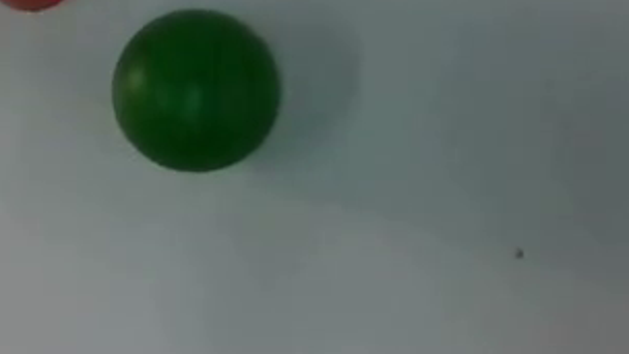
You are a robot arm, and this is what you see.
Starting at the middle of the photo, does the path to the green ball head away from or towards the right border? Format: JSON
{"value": "away from"}
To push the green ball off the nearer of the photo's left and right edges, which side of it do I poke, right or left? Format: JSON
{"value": "right"}
